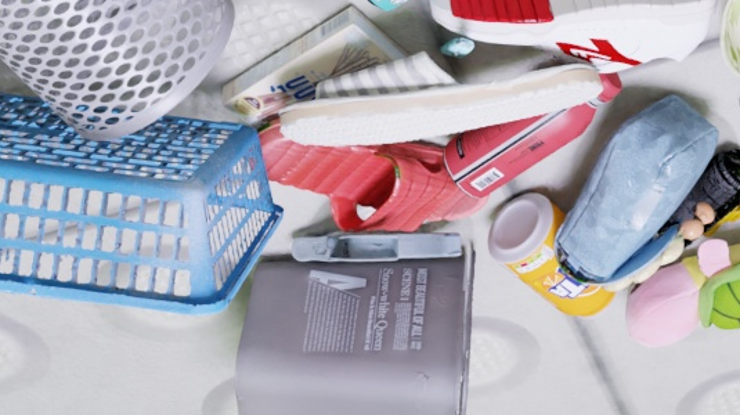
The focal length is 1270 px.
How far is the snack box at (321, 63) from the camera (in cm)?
110.9
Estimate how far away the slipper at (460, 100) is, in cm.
106.8
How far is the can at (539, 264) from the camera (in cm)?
127.7
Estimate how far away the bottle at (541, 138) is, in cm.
115.0
